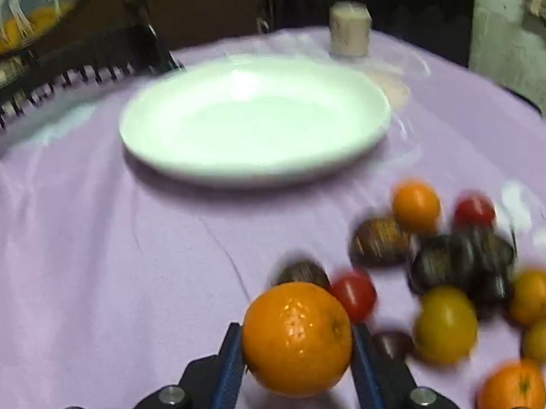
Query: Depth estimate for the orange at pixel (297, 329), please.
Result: 0.105 m.
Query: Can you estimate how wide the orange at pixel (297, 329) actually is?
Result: 0.036 m.
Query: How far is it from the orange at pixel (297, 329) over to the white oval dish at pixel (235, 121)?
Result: 0.277 m.
